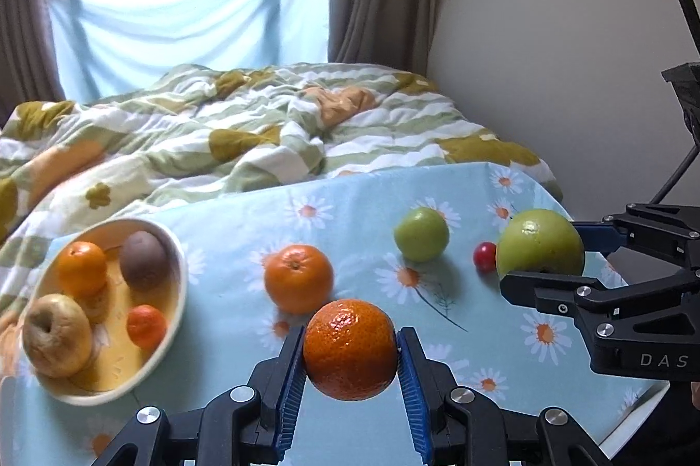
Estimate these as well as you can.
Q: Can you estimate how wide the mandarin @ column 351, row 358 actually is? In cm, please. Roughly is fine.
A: 3 centimetres or so.
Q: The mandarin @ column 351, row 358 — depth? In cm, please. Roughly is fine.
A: Roughly 10 centimetres from the viewpoint.
